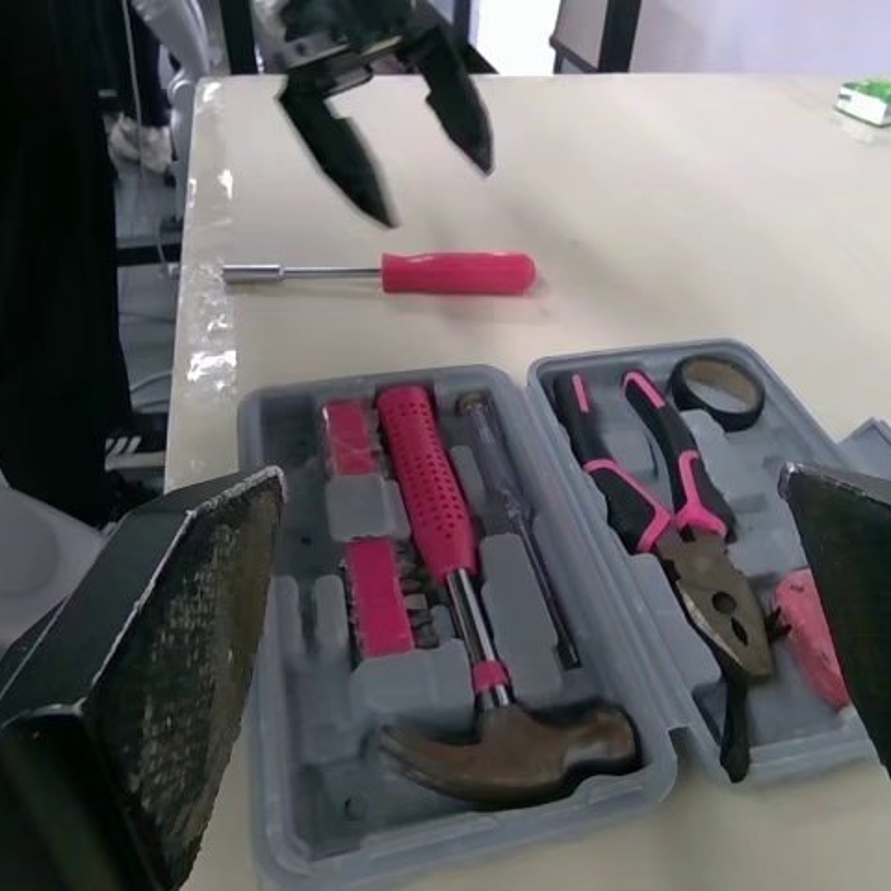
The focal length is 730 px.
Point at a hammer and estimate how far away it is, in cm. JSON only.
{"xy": [524, 760], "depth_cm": 21.5}
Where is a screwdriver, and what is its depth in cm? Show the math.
Location: (424, 273)
Opposite edges: (223, 273), (535, 273)
Span in pixels = 535 - 223 = 312 px
Physical span ≈ 18.0 cm
Distance from the camera = focal length * physical span / span in pixels = 730 * 18.0 / 312 = 42.1 cm
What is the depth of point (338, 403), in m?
0.324
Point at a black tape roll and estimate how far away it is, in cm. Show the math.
Location: (713, 372)
Opposite edges: (674, 369), (761, 409)
Span in pixels = sqrt((761 - 674)^2 + (409 - 369)^2) = 96 px
Physical span ≈ 4.4 cm
Distance from the camera = focal length * physical span / span in pixels = 730 * 4.4 / 96 = 33.5 cm
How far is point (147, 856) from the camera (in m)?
0.061
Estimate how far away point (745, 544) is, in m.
0.280
